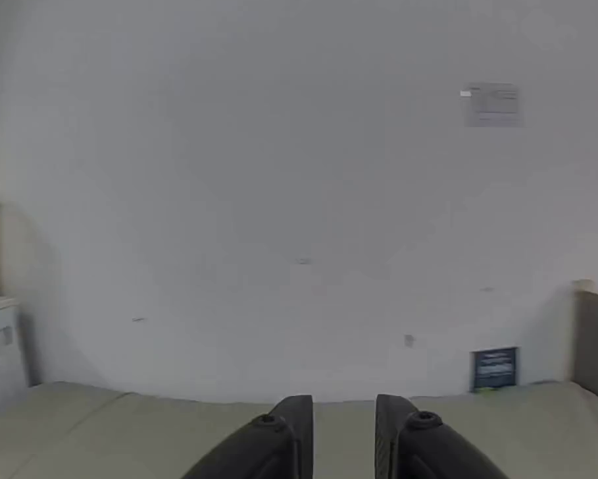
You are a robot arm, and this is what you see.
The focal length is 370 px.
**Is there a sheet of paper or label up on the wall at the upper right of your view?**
Yes, there is a pale rectangular sheet or label up there.

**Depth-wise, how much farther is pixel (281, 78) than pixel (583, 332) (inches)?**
11.8 inches

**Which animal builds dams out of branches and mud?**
The beaver.

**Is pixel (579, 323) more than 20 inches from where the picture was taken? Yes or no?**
Yes

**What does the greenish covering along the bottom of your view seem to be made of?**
It seems to be made of fabric.

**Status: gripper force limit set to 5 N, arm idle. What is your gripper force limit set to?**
5 N

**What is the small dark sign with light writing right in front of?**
The pale wall.

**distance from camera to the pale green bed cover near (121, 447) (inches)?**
33.5 inches

